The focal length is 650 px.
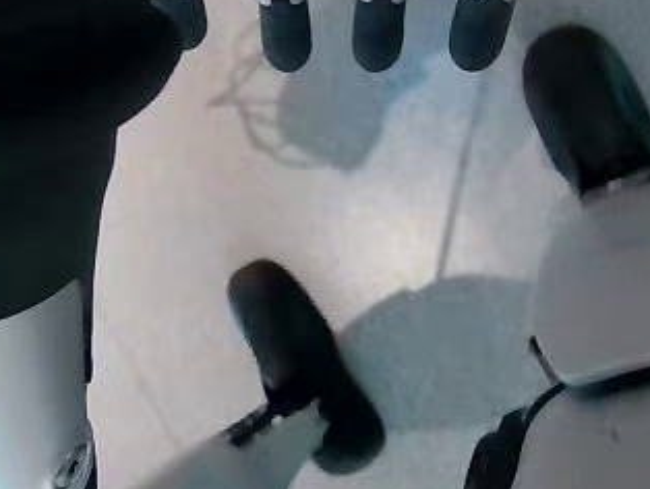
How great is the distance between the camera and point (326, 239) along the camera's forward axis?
0.574 m

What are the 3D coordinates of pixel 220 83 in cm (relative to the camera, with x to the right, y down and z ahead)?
(-9.6, -14.7, 58.9)

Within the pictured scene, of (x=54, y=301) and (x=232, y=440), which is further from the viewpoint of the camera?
(x=232, y=440)

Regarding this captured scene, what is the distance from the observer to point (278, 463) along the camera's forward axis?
45.4cm

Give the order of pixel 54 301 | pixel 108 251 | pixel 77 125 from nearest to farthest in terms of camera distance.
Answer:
pixel 77 125
pixel 54 301
pixel 108 251

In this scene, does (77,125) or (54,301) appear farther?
(54,301)

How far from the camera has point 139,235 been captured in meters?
0.638

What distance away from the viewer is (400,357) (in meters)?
0.567

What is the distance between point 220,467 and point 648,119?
1.225 ft

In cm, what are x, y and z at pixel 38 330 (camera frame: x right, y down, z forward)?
(-3.9, 1.2, 8.9)

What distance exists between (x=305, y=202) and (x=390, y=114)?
106 mm

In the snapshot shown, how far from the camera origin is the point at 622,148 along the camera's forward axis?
0.446 meters

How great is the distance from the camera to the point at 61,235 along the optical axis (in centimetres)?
8.0

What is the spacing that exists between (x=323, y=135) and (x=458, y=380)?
0.233 metres

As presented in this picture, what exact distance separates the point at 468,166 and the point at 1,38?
0.494m

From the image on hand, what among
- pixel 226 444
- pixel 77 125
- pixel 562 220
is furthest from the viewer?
pixel 562 220

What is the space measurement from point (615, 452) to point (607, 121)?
1.131 ft

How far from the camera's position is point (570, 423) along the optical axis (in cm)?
18.0

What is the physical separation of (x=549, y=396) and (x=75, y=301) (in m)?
0.157

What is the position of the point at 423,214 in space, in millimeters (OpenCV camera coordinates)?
(81, -25, 545)

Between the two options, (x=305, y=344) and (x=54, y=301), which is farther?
(x=305, y=344)

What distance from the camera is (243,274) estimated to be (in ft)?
1.944

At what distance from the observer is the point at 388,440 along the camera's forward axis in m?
0.581
